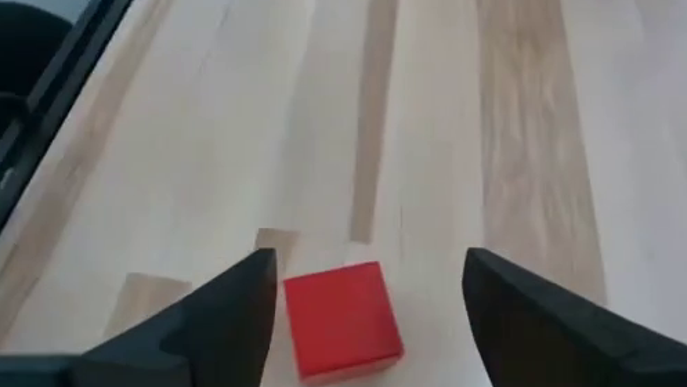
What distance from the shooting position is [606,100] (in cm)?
21.9

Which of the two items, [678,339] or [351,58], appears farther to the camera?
[351,58]

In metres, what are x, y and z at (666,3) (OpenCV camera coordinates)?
(0.184, -0.108, 0.259)

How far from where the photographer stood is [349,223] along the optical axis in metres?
0.178

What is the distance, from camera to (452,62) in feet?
0.742

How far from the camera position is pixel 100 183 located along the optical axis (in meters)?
0.180

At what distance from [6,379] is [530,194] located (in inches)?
7.41

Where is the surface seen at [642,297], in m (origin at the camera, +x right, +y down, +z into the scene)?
(0.111, 0.039, 0.169)

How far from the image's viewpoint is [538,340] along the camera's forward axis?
75mm

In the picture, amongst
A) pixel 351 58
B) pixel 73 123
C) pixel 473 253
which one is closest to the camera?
pixel 473 253

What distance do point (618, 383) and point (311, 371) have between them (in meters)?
0.082

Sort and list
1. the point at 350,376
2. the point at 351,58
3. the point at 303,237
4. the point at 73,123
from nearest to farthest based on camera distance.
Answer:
the point at 350,376 < the point at 303,237 < the point at 73,123 < the point at 351,58

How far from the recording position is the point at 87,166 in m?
0.184

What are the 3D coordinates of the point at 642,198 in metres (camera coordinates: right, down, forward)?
(0.126, 0.002, 0.192)

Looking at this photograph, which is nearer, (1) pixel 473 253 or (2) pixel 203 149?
(1) pixel 473 253

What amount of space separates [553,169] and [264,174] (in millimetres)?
124

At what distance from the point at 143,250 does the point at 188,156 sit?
44mm

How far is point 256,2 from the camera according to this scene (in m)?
0.242

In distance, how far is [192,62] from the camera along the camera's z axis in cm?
21.7

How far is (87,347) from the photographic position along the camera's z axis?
0.487 feet

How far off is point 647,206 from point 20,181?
0.259m

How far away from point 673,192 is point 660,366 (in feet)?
0.565

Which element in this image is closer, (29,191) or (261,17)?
(29,191)
